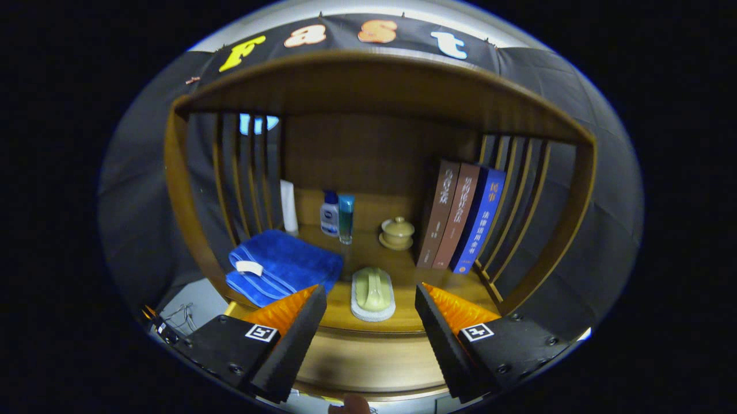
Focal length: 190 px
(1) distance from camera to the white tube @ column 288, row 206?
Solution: ~43.3 centimeters
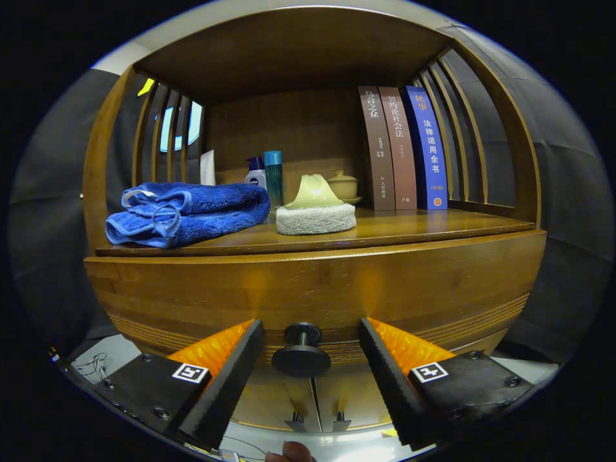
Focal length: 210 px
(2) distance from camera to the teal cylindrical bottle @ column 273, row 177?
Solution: ~40.2 centimeters
